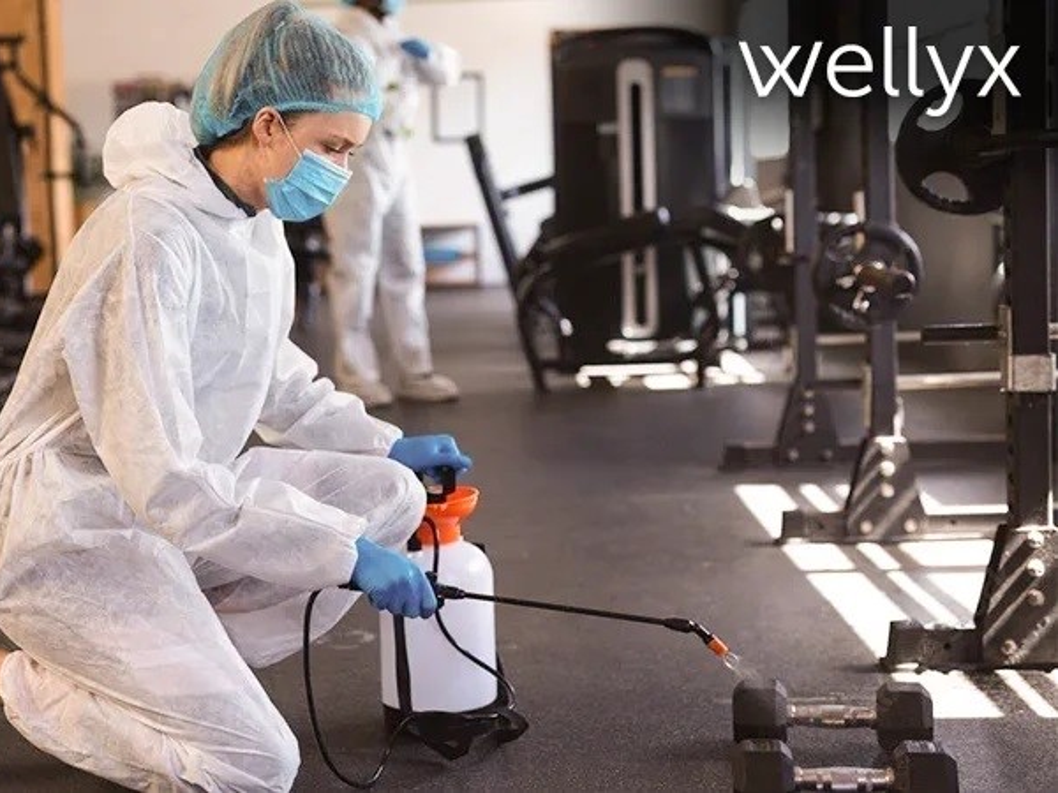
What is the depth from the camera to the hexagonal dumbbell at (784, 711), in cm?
240.8
